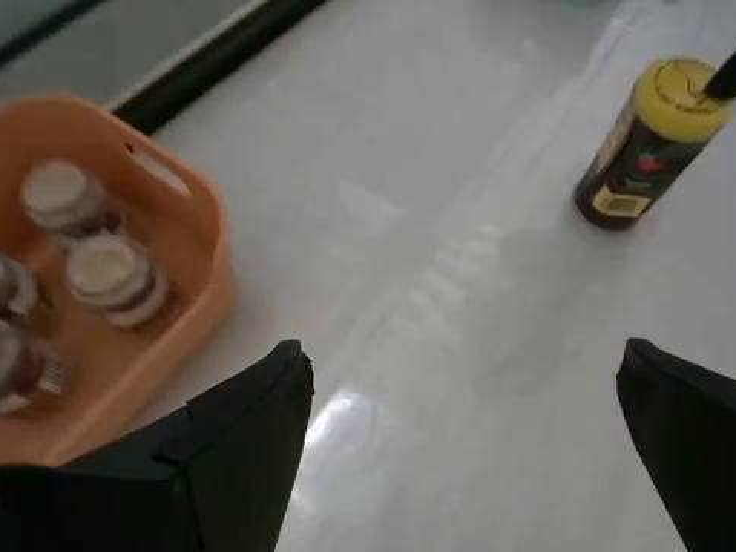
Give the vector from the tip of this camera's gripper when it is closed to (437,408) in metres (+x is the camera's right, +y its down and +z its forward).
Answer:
(0.019, 0.056, 0.173)

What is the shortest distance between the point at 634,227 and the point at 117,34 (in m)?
1.740

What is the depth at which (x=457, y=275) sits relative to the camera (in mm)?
317

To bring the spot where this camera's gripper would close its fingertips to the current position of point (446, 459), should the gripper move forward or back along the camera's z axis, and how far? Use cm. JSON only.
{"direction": "forward", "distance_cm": 16.1}

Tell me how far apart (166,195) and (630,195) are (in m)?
0.276

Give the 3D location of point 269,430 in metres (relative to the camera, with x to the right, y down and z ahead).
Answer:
(-0.016, 0.025, 0.082)

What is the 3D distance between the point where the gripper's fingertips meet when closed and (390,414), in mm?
182

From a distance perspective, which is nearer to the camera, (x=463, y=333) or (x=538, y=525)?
(x=538, y=525)

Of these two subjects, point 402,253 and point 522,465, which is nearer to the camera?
point 522,465

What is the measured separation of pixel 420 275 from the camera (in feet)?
1.042

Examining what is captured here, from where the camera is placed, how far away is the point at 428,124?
0.371m

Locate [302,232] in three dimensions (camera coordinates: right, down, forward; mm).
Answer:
(-42, -29, 333)

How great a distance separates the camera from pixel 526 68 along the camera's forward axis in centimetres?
39.6

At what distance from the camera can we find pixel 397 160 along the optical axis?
0.357 m

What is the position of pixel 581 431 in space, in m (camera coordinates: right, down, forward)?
(0.123, 0.090, 0.273)

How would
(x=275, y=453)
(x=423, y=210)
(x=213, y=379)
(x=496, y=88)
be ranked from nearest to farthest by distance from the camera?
1. (x=275, y=453)
2. (x=213, y=379)
3. (x=423, y=210)
4. (x=496, y=88)

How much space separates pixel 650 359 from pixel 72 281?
0.258 m

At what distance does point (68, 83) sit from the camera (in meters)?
1.523

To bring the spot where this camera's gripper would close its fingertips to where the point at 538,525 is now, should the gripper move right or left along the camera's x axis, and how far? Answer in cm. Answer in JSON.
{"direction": "right", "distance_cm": 6.9}

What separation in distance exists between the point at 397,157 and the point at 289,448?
0.294 m

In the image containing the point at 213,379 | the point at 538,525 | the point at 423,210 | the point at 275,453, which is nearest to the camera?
the point at 275,453

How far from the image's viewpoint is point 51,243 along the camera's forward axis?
0.319 meters

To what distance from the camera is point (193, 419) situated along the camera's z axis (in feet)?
0.237

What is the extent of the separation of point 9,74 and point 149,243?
1607 millimetres

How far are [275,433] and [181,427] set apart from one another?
0.019 metres

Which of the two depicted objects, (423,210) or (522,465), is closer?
(522,465)

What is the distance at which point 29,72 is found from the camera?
1541 mm
